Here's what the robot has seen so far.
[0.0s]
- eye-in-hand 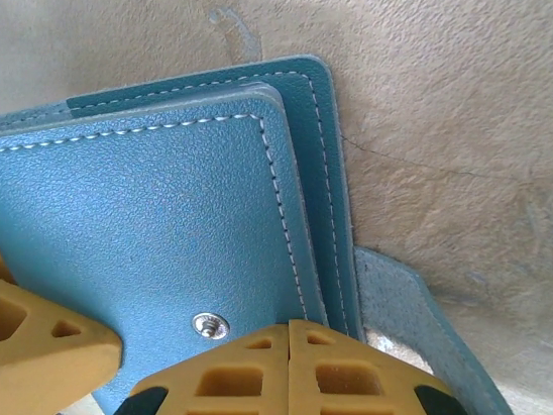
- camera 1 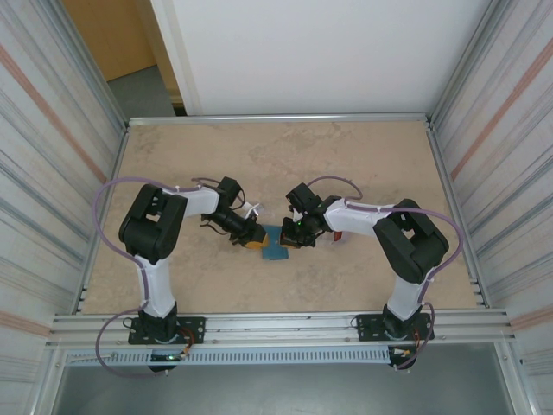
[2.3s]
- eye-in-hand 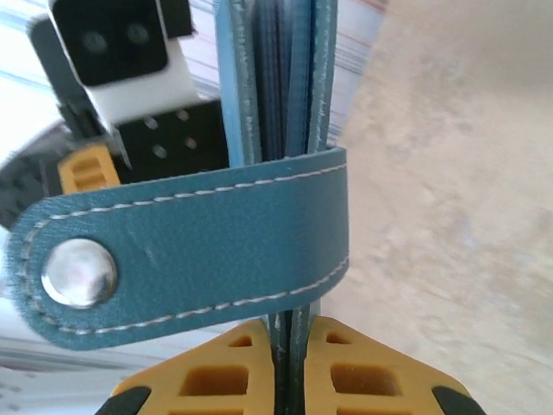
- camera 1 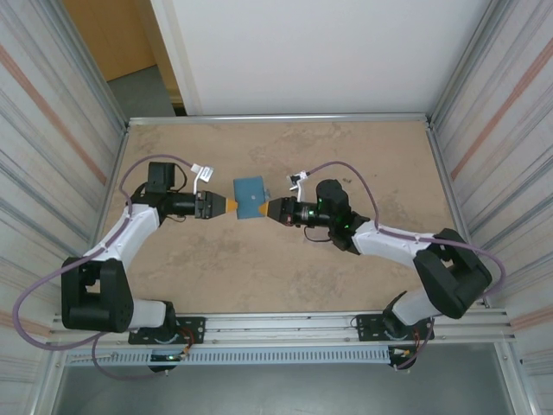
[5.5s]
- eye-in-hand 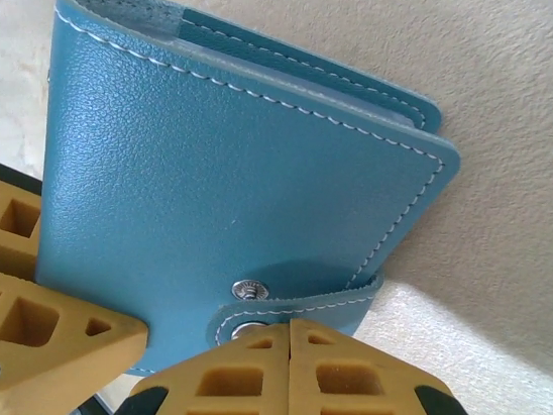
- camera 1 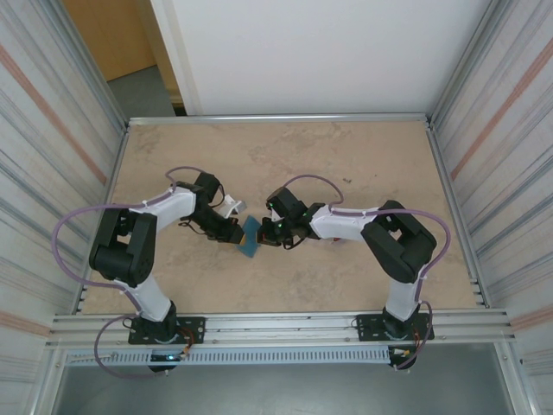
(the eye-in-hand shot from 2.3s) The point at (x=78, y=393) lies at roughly 36 cm from the camera.
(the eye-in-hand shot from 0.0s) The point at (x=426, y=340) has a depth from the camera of 8 cm.
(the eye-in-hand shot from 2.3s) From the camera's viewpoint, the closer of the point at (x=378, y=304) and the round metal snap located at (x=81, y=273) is the round metal snap located at (x=81, y=273).
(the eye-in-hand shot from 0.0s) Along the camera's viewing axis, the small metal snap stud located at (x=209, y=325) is 9 cm out.
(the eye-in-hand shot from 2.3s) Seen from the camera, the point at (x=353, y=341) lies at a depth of 8 cm.
